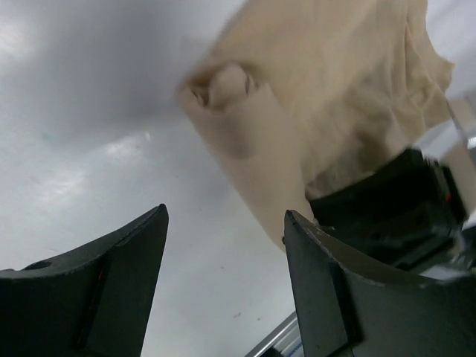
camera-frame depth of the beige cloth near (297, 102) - 246mm.
